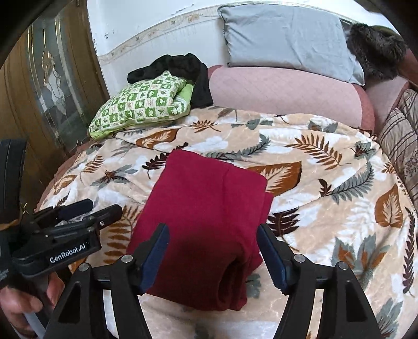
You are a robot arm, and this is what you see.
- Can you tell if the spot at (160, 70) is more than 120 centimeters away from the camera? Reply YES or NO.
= NO
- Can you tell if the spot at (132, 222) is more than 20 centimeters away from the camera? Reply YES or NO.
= YES
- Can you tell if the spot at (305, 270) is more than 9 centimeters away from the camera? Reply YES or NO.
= NO
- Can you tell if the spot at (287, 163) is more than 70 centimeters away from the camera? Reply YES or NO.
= NO
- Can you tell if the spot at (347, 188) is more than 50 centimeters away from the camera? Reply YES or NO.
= NO
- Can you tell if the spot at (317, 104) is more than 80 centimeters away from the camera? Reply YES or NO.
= NO
